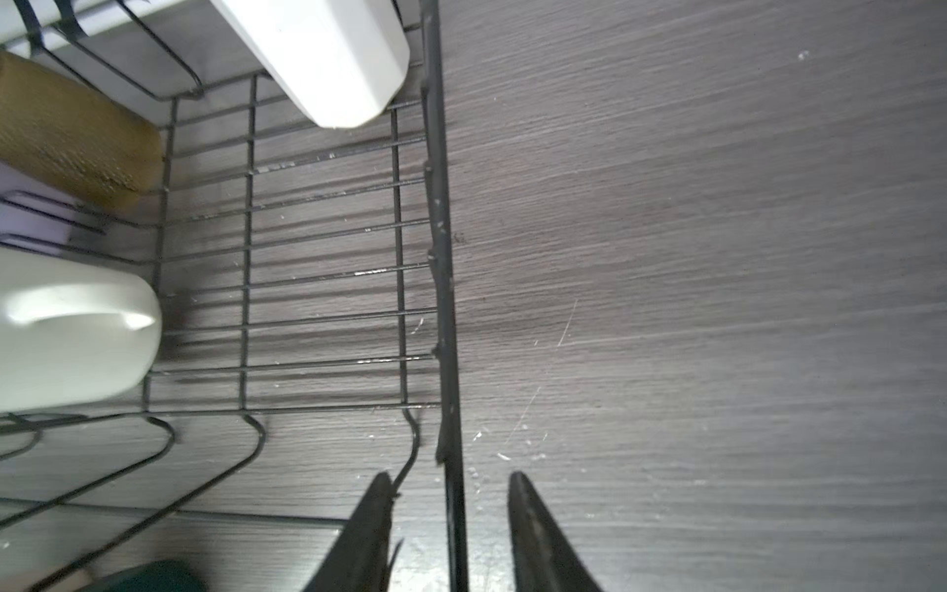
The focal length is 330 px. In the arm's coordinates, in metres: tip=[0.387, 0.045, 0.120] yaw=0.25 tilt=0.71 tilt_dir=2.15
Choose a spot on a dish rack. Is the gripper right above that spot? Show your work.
Dish rack: pixel (153, 231)
Going straight down, the gripper lands at: (448, 488)
Error right in the image ≈ -0.279 m
Error up in the image ≈ 0.138 m
Image right, in the arm's axes = (cos(yaw), sin(yaw)) = (cos(0.25), sin(0.25)) = (0.969, 0.247)
Image up, in the arm's axes = (-sin(yaw), cos(yaw)) = (-0.247, 0.969)
Move = error right × image right + error up × image up = -0.279 × (0.969, 0.247) + 0.138 × (-0.247, 0.969) = (-0.304, 0.065) m
Goal = tip + move = (0.387, 0.045) + (-0.304, 0.065) = (0.083, 0.110) m
Distance to move = √((-0.304)² + 0.065²) = 0.311 m
Lined up (within 0.02 m)? 0.311 ≥ 0.02, so no
